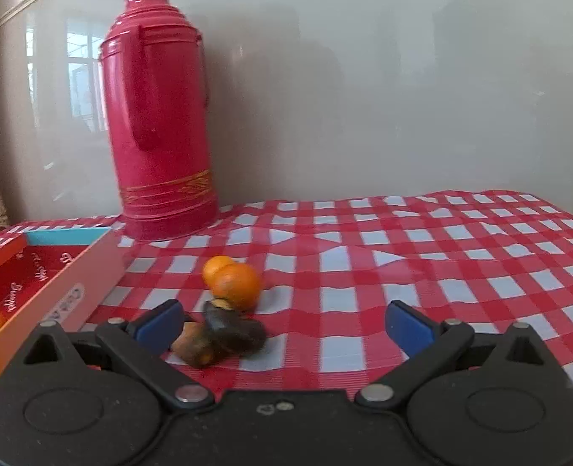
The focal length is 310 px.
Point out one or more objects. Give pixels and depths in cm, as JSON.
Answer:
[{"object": "brown fruit", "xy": [192, 345], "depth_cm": 18.8}, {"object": "dark fruit", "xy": [233, 330], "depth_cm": 19.2}, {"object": "red checked tablecloth", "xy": [462, 262], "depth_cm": 28.6}]

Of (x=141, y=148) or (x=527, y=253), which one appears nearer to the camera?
(x=527, y=253)

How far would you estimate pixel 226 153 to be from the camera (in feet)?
1.669

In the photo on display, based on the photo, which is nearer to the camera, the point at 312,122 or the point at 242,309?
the point at 242,309

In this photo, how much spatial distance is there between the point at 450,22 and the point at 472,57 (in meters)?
0.071

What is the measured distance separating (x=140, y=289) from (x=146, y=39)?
0.951ft

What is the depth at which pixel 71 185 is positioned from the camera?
55.0cm

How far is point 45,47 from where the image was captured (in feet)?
1.420

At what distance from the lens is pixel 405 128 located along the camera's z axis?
0.470m

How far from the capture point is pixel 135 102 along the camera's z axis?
314mm

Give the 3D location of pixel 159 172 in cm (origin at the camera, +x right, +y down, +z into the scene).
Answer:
(-16.2, -7.7, 37.5)

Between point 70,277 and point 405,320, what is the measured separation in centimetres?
25.9

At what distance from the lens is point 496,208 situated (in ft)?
1.342

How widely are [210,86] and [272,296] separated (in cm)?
37.2

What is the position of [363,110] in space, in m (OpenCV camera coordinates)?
(0.123, -0.196, 0.467)

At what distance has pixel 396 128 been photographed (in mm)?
472

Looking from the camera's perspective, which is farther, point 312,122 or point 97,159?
point 97,159

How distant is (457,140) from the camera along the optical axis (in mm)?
468
